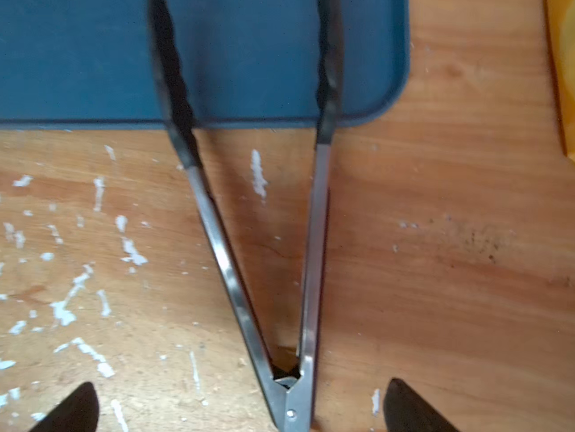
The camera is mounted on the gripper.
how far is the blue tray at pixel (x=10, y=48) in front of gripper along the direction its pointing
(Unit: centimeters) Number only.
17.0
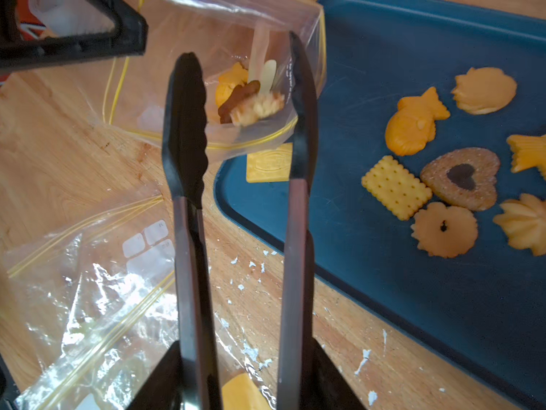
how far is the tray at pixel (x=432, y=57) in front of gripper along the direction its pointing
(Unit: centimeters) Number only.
20.5
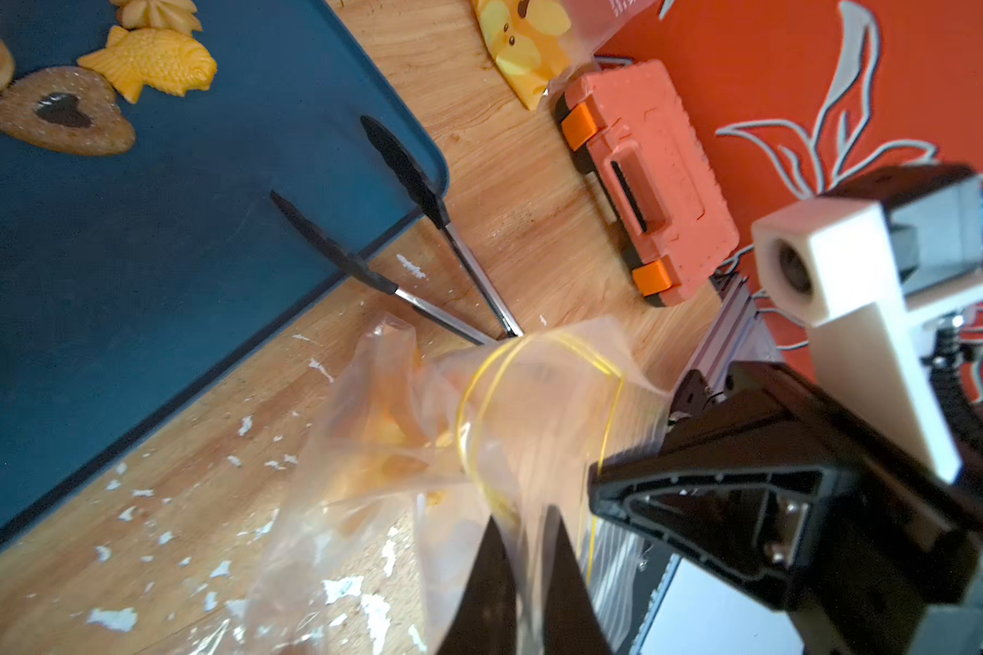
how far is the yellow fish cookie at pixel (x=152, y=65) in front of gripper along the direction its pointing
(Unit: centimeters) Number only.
20.6
